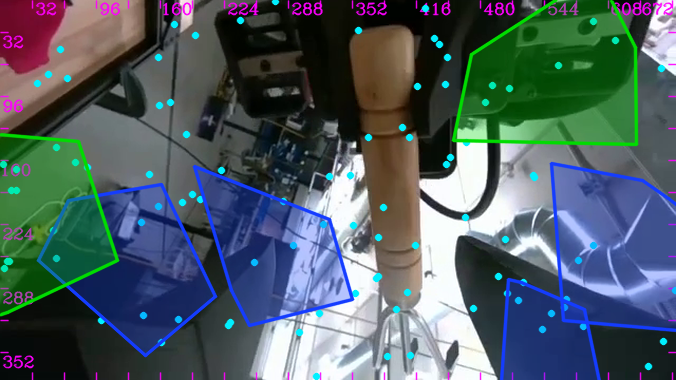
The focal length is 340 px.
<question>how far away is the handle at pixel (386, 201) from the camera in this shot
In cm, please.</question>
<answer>10.7 cm</answer>
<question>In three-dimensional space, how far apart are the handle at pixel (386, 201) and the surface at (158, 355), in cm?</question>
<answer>7.5 cm</answer>
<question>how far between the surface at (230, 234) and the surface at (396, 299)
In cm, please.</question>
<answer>300.0 cm</answer>
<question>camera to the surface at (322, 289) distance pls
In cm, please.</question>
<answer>491.3 cm</answer>
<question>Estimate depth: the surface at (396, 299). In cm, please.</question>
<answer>12.6 cm</answer>
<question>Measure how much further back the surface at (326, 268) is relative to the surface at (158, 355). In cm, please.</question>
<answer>502.3 cm</answer>
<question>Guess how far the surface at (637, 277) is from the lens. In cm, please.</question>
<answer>160.9 cm</answer>
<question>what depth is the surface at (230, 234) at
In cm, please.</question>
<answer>296.0 cm</answer>
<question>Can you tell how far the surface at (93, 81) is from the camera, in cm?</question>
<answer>45.7 cm</answer>
